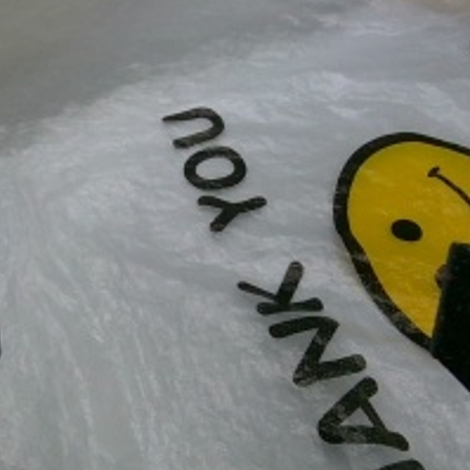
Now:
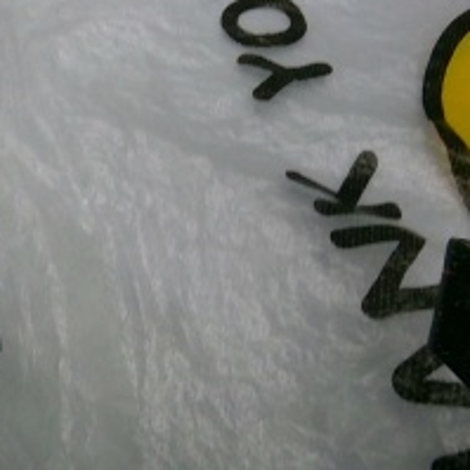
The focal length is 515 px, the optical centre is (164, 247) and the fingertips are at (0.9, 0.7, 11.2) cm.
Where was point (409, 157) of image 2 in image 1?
[326, 262]
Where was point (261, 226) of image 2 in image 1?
[221, 326]
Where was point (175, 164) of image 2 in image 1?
[158, 286]
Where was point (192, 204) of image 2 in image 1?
[172, 315]
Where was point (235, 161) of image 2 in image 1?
[200, 279]
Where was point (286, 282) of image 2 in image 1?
[241, 365]
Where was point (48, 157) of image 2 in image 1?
[67, 288]
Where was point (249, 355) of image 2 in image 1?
[220, 420]
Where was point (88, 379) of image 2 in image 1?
[109, 448]
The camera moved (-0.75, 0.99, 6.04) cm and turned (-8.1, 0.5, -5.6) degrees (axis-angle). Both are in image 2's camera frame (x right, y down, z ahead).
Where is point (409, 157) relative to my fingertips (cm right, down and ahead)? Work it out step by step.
Match in image 1: (326, 262)
Lens distortion: small
With the camera's turn undone = (326, 262) rotated by (8.1, -0.5, 5.6) degrees = (323, 205)
Shift in x = 323 − 409 = -86 px
Pixels from centre = 323 − 164 = 159 px
Depth = (focal length × move right − pixels from centre × move ahead) ÷ shift = (515 × (-0.75) − 159 × 6.04) ÷ (-86) = (-386.25 − 960.36) ÷ (-86) = -1346.61 ÷ (-86) = 15.7 cm
Right of the camera = (x − centre x) × depth ÷ focal length = (409 − 164) × 15.7 ÷ 515 = 7.5 cm
Down from the camera = (y − centre y) × depth ÷ focal length = (157 − 247) × 15.7 ÷ 515 = -2.7 cm
From the fingertips = (right, down, depth) − fingertips = (7.5, -2.7, 15.7) − (0.9, 0.7, 11.2) = (6.6, -3.4, 4.5) cm
Would closing now pinch that exact spot? no
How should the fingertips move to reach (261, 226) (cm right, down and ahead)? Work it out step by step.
Match in image 1: (221, 326)
Lens distortion: small
With the camera's turn undone = (221, 326) rotated by (8.1, -0.5, 5.6) degrees = (211, 258)
Shift in x = 211 − 261 = -50 px
Pixels from centre = 211 − 164 = 47 px
Depth = (focal length × move right − pixels from centre × move ahead) ÷ shift = (515 × (-0.75) − 47 × 6.04) ÷ (-50) = (-386.25 − 283.88) ÷ (-50) = -670.13 ÷ (-50) = 13.4 cm
Right of the camera = (x − centre x) × depth ÷ focal length = (261 − 164) × 13.4 ÷ 515 = 2.5 cm
Down from the camera = (y − centre y) × depth ÷ focal length = (226 − 247) × 13.4 ÷ 515 = -0.5 cm
From the fingertips = (right, down, depth) − fingertips = (2.5, -0.5, 13.4) − (0.9, 0.7, 11.2) = (1.6, -1.2, 2.2) cm
Would closing now pinch that exact spot? no
